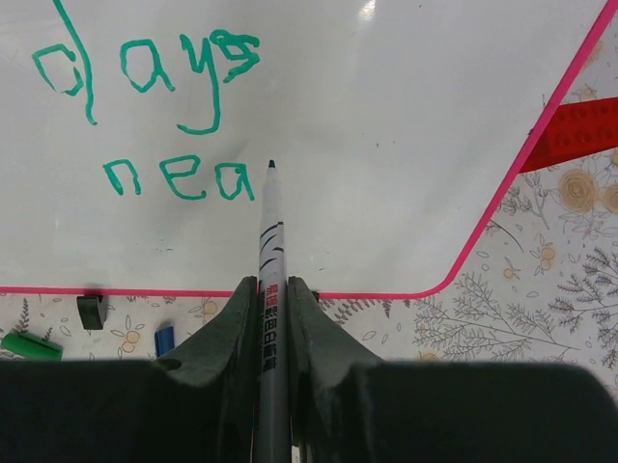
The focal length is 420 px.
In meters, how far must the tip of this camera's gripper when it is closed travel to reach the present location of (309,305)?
0.04

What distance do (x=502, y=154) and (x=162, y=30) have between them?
0.18 m

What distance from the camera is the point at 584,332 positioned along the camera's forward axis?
0.39m

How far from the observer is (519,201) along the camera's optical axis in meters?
0.38

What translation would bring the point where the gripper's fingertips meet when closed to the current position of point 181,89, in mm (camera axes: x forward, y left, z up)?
(39, 46, 85)

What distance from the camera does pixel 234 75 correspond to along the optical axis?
0.19 m

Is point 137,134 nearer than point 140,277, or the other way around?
point 137,134

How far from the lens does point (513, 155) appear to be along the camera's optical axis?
9.31 inches

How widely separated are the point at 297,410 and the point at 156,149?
16.3cm

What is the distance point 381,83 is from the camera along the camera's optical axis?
0.20 m

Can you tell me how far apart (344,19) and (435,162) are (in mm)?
94

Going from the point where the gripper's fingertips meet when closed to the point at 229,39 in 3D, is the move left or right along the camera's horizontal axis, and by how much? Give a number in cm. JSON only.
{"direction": "left", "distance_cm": 2.1}

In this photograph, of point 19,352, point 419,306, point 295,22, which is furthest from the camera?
point 419,306

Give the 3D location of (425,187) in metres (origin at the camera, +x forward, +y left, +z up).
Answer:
(0.245, -0.066, 0.025)

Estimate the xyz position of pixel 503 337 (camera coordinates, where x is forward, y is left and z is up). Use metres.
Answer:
(0.367, -0.165, -0.090)

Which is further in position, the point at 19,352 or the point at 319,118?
the point at 19,352

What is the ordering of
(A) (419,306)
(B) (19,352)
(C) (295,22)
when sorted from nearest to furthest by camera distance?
(C) (295,22), (B) (19,352), (A) (419,306)

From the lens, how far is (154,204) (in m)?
0.23

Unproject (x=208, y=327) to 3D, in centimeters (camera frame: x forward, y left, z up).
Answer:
(9.7, 2.4, -2.3)

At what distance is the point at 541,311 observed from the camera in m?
0.38

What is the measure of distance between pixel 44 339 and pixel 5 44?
0.689ft

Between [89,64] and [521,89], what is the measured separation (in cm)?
20.1

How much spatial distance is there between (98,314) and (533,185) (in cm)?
37.1

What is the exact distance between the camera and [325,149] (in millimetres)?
219

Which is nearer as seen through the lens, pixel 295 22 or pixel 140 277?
pixel 295 22

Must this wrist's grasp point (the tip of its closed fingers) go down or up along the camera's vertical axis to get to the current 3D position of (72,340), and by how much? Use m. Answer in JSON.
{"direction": "down", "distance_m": 0.060}

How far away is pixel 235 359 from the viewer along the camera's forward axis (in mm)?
79
